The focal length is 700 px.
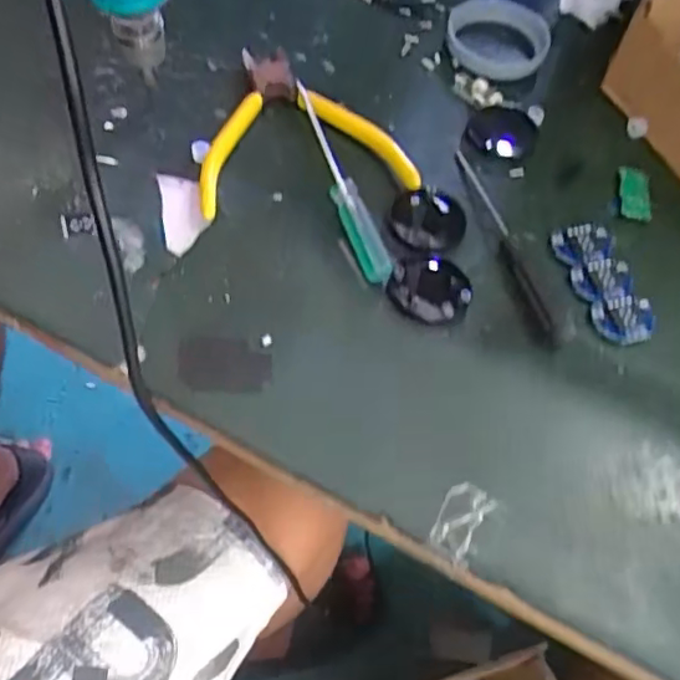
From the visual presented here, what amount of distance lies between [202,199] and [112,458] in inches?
32.12

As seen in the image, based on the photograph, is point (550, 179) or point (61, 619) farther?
point (61, 619)

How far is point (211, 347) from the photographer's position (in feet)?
0.987

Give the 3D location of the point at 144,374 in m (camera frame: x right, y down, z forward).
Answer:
(-0.083, 0.015, 0.291)

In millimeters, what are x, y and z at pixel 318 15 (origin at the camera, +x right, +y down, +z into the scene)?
(-13, -192, 420)

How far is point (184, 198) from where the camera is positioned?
13.60 inches

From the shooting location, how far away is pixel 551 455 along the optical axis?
29.4cm

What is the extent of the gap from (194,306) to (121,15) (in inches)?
5.40

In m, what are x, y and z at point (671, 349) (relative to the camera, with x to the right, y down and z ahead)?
(0.152, 0.005, 0.327)

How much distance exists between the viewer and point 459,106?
1.292 feet

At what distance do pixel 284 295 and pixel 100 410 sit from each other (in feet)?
2.650

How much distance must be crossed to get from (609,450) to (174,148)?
255 mm

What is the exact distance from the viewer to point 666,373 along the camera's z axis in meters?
0.322

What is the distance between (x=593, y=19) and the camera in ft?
1.433

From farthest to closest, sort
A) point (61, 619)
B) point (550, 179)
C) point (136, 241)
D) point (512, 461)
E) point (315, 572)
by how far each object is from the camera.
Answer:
point (315, 572), point (61, 619), point (550, 179), point (136, 241), point (512, 461)

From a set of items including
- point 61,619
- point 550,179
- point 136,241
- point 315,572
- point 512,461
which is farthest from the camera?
point 315,572

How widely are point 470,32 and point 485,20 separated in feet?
0.041

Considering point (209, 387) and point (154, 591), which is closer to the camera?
point (209, 387)

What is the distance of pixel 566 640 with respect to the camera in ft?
0.865

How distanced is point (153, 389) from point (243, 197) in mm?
112

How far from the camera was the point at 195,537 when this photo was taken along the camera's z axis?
17.73 inches

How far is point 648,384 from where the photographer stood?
31.9 cm
